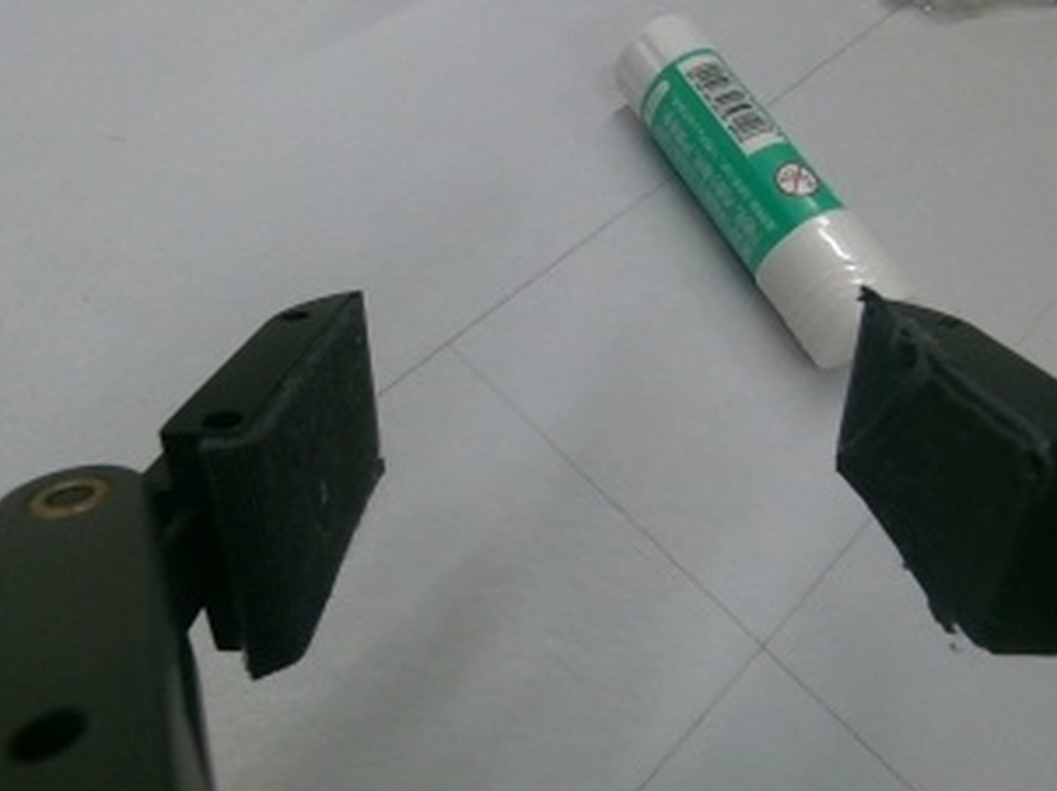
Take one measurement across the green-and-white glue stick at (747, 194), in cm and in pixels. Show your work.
True size ≈ 2.4 cm
Endpoints: (712, 221), (802, 154)
Size in the image = sqrt((802 - 712)^2 + (221 - 154)^2) = 112 px
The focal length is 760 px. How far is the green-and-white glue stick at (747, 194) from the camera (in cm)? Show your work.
Depth = focal length * true size / size in the image = 760 * 2.4 / 112 = 16.3 cm
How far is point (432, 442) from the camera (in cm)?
16.1
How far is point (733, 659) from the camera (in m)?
0.145
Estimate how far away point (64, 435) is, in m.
0.155
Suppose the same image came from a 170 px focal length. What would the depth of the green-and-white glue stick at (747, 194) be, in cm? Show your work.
Depth = focal length * true size / size in the image = 170 * 2.4 / 112 = 3.6 cm
